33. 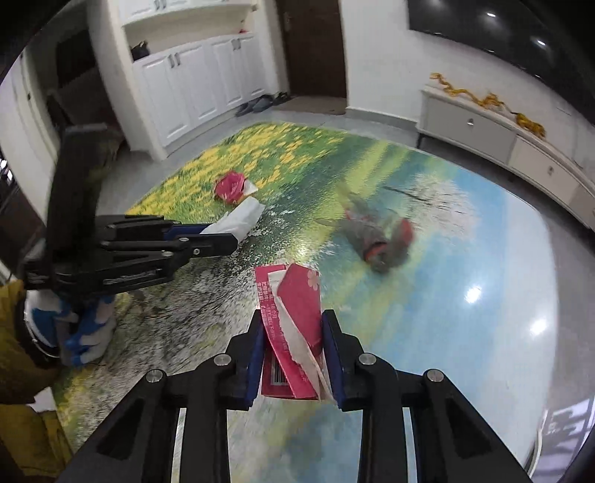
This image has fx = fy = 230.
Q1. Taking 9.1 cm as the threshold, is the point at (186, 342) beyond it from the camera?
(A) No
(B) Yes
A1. (B) Yes

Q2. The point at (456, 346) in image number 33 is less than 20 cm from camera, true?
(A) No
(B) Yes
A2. (B) Yes

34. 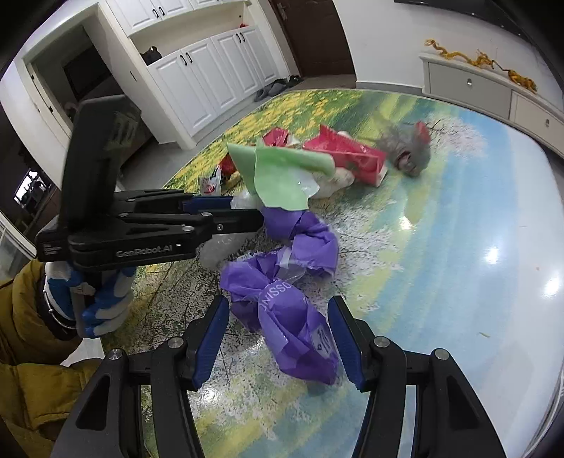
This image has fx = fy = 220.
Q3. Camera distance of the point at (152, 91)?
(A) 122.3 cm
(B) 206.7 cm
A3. (A) 122.3 cm

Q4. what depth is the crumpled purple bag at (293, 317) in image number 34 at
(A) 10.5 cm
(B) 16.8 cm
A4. (A) 10.5 cm

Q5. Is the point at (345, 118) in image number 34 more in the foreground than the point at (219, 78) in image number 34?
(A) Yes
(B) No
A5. (A) Yes

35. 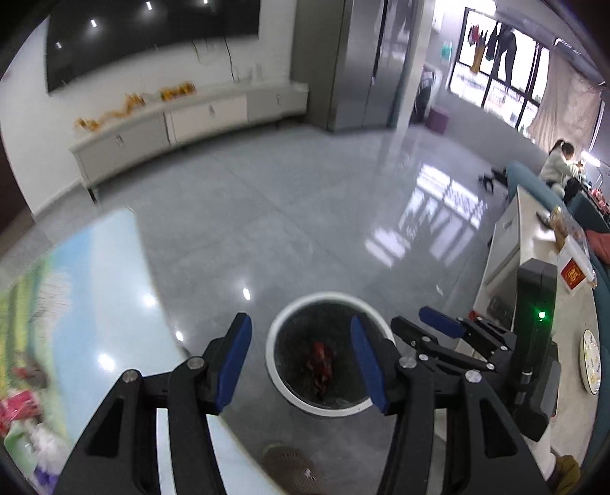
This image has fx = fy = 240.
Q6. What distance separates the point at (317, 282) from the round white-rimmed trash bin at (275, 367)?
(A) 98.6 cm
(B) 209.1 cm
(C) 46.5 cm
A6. (C) 46.5 cm

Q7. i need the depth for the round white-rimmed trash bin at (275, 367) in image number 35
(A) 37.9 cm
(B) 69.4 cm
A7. (A) 37.9 cm

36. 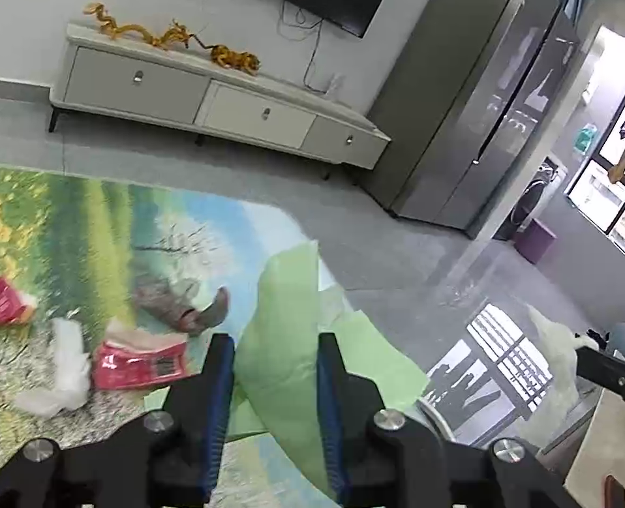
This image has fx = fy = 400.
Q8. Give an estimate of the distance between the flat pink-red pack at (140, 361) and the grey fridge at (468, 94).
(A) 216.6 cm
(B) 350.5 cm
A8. (A) 216.6 cm

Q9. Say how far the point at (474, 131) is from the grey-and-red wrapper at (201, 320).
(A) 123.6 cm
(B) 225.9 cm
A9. (B) 225.9 cm

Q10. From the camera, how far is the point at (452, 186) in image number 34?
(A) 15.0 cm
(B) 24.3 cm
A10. (A) 15.0 cm

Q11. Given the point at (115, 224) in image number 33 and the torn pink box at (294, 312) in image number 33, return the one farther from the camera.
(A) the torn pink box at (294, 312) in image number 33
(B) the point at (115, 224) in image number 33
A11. (B) the point at (115, 224) in image number 33

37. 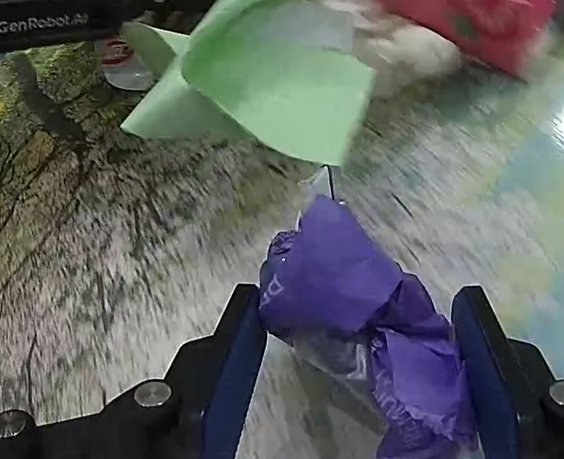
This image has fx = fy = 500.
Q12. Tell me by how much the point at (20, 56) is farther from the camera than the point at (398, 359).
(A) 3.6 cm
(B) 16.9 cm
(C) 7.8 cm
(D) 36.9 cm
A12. (B) 16.9 cm

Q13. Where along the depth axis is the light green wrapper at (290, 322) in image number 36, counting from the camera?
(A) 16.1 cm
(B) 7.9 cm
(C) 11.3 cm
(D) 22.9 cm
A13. (C) 11.3 cm

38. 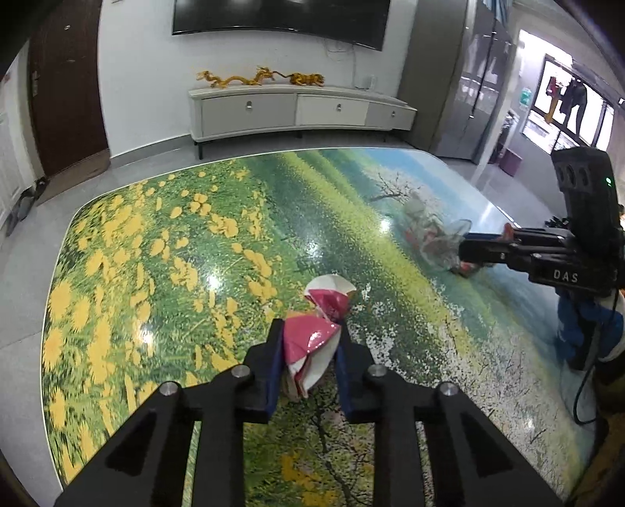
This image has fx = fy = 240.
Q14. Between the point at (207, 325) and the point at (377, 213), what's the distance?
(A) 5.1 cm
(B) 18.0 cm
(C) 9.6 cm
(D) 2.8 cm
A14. (B) 18.0 cm

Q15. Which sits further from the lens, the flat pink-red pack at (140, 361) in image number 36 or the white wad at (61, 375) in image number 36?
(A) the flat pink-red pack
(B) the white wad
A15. (A) the flat pink-red pack

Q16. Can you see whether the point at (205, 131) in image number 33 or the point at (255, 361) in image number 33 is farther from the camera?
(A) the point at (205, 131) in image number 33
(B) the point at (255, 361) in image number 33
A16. (A) the point at (205, 131) in image number 33

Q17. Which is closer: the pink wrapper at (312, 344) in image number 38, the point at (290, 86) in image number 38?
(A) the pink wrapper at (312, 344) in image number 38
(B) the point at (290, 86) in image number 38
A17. (A) the pink wrapper at (312, 344) in image number 38

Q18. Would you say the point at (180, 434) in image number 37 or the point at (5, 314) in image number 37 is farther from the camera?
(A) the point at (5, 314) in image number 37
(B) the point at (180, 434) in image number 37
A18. (A) the point at (5, 314) in image number 37

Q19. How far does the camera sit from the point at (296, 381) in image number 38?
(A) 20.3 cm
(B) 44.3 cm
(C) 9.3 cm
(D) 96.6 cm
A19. (C) 9.3 cm

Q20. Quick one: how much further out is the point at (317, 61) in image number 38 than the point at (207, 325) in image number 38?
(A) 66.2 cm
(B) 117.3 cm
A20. (B) 117.3 cm

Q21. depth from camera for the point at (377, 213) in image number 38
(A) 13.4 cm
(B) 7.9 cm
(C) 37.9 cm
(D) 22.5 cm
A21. (D) 22.5 cm

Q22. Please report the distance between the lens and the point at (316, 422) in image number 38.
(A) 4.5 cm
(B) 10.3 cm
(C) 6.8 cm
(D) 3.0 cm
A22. (B) 10.3 cm

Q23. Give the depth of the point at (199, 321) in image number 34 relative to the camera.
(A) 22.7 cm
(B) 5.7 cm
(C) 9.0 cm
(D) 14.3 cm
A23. (C) 9.0 cm

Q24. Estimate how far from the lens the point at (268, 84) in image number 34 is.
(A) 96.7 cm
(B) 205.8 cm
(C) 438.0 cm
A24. (B) 205.8 cm

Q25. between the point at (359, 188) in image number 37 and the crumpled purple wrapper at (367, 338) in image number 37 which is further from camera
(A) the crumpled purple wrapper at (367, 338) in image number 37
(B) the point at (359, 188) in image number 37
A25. (B) the point at (359, 188) in image number 37

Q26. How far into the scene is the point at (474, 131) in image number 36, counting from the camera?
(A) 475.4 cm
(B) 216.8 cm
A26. (B) 216.8 cm

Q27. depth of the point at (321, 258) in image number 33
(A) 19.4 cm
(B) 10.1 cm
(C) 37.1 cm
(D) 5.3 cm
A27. (A) 19.4 cm

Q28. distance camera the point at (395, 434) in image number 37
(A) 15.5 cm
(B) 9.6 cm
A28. (B) 9.6 cm

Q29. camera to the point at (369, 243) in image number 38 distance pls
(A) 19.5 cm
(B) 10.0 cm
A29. (A) 19.5 cm

